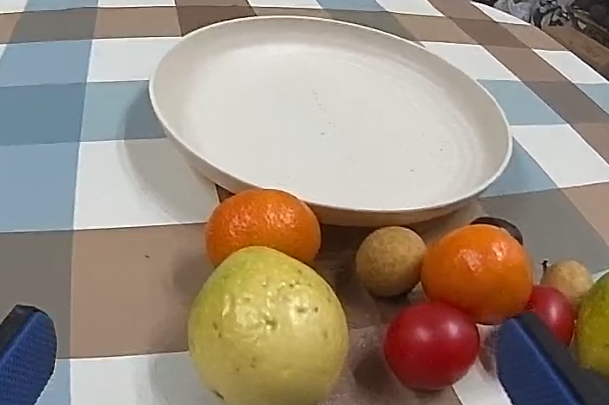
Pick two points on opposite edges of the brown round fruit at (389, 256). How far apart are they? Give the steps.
Physical size ≈ 3.1 cm
Edge pixels: (379, 297), (397, 227)
Apparent size = √((397 − 379)² + (297 − 227)²) = 72 px
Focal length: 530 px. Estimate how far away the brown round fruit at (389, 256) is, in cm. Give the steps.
Distance = focal length × physical size / apparent size = 530 × 3.1 / 72 = 22.8 cm
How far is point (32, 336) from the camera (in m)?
0.090
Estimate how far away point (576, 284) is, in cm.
18.7
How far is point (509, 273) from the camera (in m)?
0.165
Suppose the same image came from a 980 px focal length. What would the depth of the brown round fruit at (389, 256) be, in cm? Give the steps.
Distance = focal length × physical size / apparent size = 980 × 3.1 / 72 = 42.2 cm
